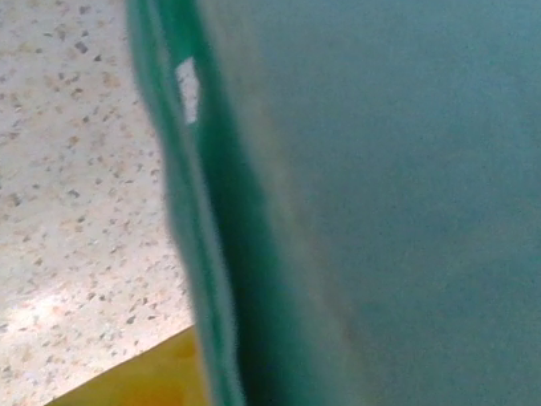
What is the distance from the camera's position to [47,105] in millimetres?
166

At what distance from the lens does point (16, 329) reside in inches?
6.86

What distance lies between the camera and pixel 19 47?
154 millimetres

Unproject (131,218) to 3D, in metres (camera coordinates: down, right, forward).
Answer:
(0.006, -0.056, 0.208)

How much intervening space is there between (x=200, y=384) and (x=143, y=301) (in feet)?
0.52

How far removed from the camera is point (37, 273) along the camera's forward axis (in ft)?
0.58

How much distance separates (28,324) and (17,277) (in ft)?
0.06

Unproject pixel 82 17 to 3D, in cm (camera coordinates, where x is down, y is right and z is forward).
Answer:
(-6.4, -6.5, 17.0)

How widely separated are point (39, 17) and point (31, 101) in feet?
0.09

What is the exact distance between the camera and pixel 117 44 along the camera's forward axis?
184 millimetres

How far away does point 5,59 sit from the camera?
0.15 meters

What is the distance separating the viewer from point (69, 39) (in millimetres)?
167

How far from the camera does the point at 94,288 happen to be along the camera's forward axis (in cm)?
19.9

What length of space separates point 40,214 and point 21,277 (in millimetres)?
22

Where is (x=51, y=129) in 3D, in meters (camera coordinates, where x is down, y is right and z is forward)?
(-0.025, -0.074, 0.169)

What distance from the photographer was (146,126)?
20.3cm
